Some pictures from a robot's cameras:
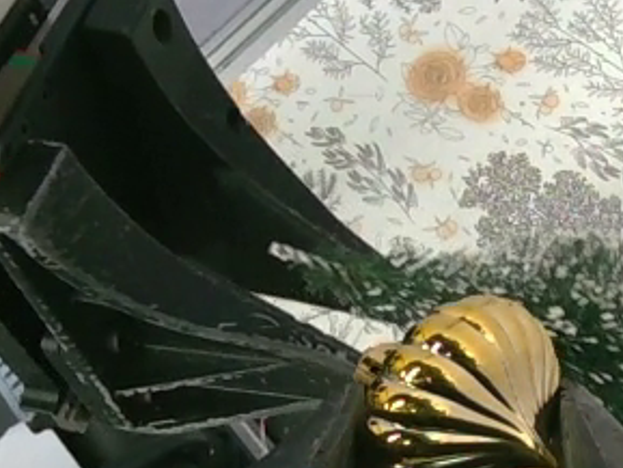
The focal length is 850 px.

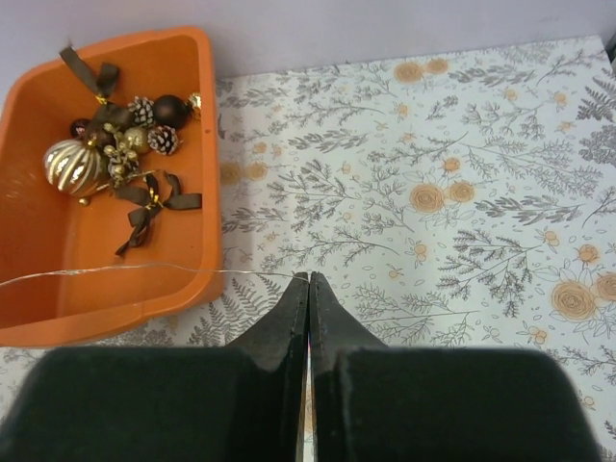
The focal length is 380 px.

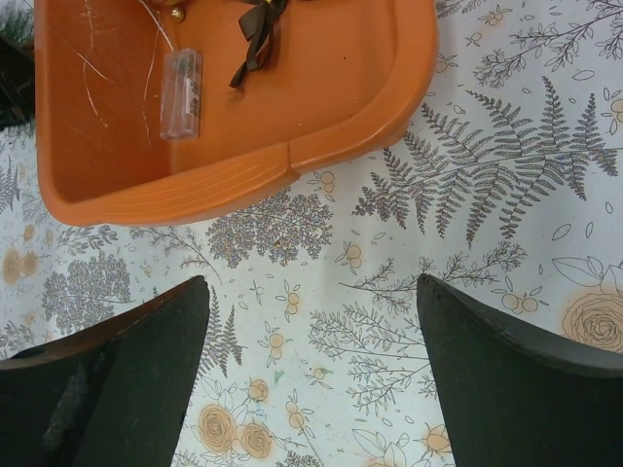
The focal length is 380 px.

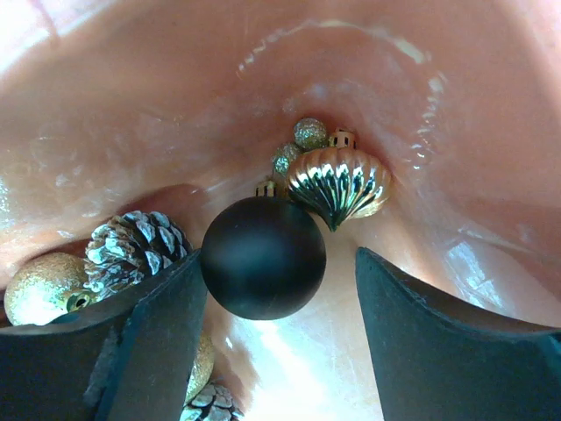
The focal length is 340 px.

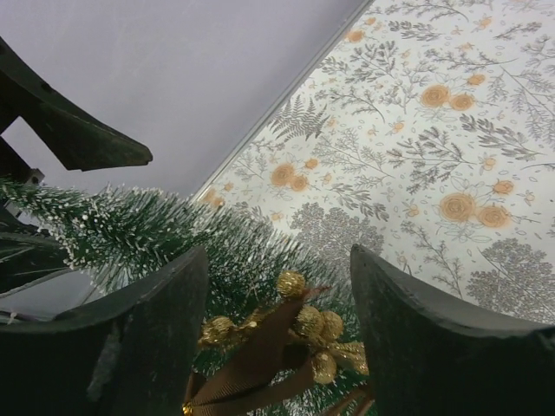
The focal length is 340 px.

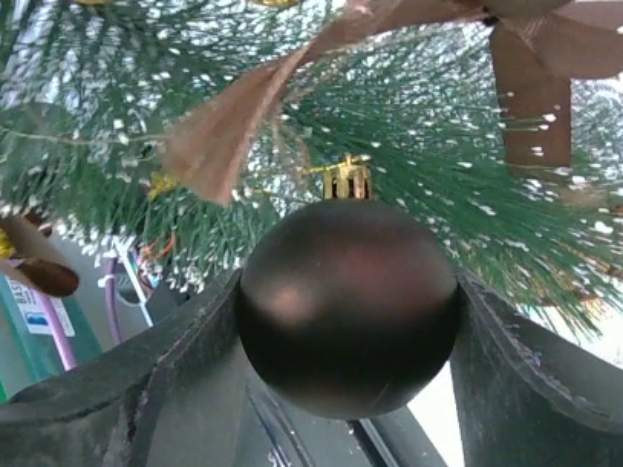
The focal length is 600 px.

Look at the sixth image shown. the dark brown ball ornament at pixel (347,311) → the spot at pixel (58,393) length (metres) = 0.05
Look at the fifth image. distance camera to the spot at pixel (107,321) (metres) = 0.07
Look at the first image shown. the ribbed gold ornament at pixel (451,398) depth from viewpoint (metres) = 0.13
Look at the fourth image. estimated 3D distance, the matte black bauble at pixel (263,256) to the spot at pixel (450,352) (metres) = 0.06
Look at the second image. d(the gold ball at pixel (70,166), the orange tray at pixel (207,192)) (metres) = 0.23
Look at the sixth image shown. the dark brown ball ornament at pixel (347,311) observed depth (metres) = 0.12
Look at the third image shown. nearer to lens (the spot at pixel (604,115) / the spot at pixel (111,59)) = spot at pixel (604,115)
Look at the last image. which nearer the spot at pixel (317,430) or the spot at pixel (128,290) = spot at pixel (317,430)
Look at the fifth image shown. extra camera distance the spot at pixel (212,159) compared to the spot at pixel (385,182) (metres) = 0.25
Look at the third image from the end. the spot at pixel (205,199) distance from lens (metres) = 0.16
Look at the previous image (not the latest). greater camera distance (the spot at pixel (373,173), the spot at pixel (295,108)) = spot at pixel (295,108)
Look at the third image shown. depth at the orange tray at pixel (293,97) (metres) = 0.30
